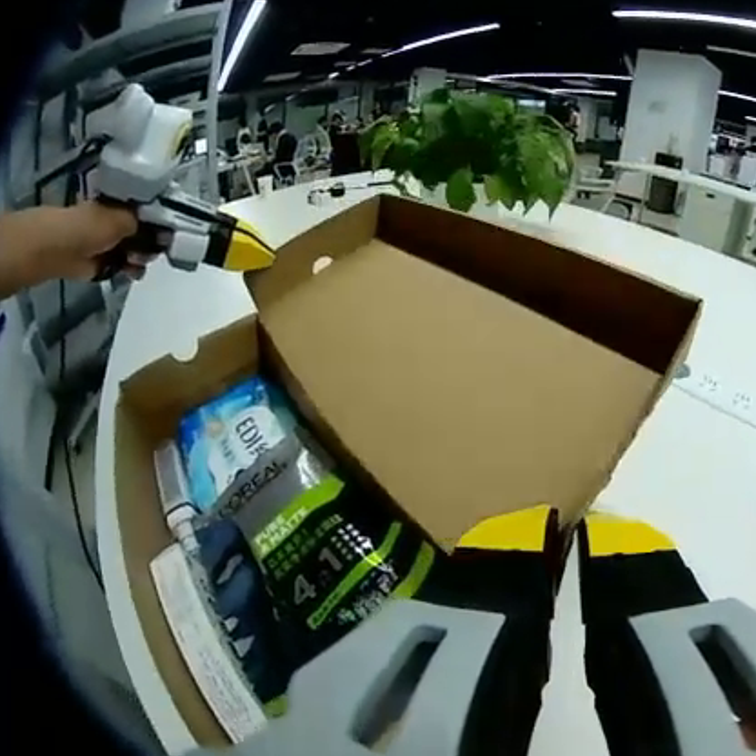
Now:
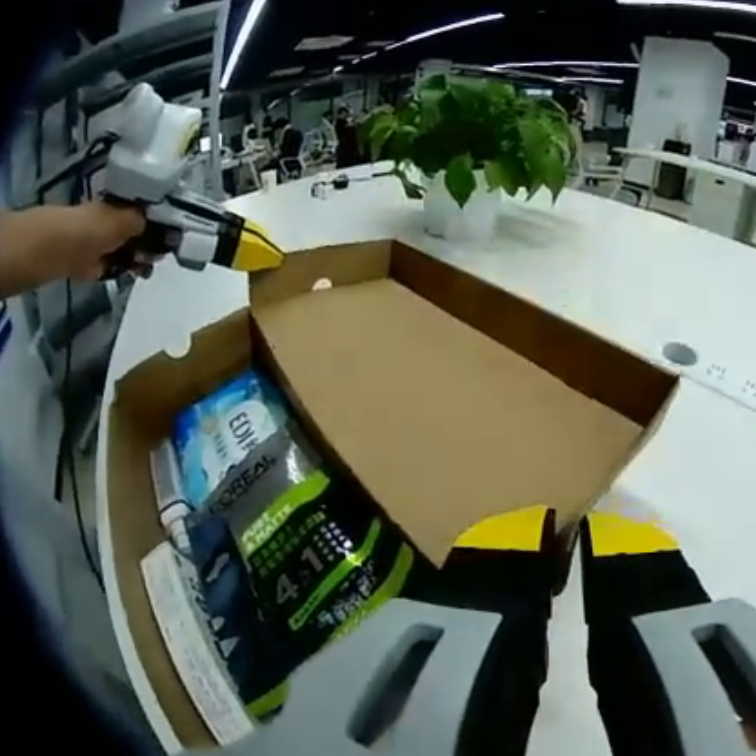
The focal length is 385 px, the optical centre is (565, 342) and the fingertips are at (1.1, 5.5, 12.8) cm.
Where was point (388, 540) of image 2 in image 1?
[408, 538]
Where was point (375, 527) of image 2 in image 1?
[395, 527]
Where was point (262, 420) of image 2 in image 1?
[270, 426]
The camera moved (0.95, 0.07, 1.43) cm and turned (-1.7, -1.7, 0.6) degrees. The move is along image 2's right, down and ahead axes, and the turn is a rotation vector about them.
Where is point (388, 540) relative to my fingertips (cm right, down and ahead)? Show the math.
Same point in image 1: (408, 538)
Lens distortion: too large to triangulate
Depth: about 13.1 cm
Right of the camera: about -7.3 cm
Down from the camera: about 8.2 cm
From the fingertips = (right, down, depth) - fingertips = (-7.3, 8.2, 13.1) - (1.1, 5.5, 12.8) = (-8.4, 2.7, 0.3) cm
Between the fingers? no
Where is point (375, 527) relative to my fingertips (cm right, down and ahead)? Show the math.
Same point in image 1: (395, 527)
Lens distortion: too large to triangulate
Depth: about 13.6 cm
Right of the camera: about -8.1 cm
Down from the camera: about 8.0 cm
From the fingertips = (right, down, depth) - fingertips = (-8.1, 8.0, 13.6) - (1.1, 5.5, 12.8) = (-9.2, 2.5, 0.8) cm
Between the fingers? no
